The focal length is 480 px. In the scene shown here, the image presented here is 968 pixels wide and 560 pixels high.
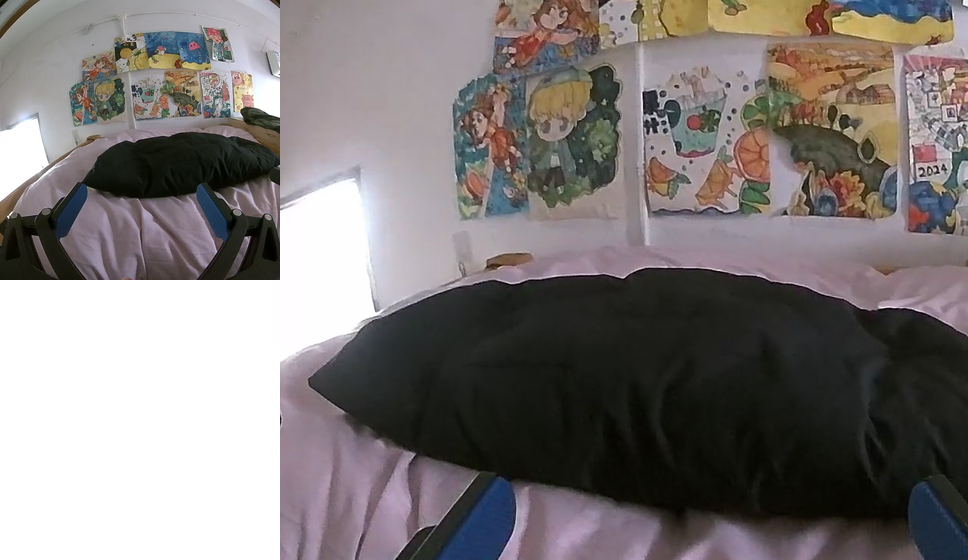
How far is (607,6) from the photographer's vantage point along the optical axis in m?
0.933

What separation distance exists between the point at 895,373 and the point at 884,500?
0.282 feet

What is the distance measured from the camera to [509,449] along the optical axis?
0.265 meters

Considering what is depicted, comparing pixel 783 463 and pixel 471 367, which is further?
pixel 471 367

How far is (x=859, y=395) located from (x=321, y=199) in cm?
185.7

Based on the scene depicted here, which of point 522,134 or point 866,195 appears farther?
point 522,134

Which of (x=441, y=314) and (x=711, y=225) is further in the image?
(x=711, y=225)

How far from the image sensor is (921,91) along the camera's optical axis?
739mm

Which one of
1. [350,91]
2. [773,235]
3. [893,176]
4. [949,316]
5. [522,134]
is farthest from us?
[350,91]

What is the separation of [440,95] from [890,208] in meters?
1.172

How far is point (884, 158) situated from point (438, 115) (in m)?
1.128

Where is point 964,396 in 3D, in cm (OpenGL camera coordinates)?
(18.2, -6.0, -20.0)

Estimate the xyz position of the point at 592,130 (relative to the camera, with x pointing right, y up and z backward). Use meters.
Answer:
(-0.081, 0.338, -1.033)

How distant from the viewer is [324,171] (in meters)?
1.483

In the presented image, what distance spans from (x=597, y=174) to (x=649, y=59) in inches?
11.13

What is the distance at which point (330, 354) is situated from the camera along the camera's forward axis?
48.0 cm

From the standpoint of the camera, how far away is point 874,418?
199 mm

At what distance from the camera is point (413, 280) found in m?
1.388

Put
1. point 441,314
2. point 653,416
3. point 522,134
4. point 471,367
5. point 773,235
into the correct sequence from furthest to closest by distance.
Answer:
point 522,134 → point 773,235 → point 441,314 → point 471,367 → point 653,416

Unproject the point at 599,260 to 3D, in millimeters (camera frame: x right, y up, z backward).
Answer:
(-46, 35, -865)

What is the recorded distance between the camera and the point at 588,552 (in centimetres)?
22.8

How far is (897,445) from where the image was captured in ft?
0.600

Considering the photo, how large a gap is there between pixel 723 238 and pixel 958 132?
0.540 m
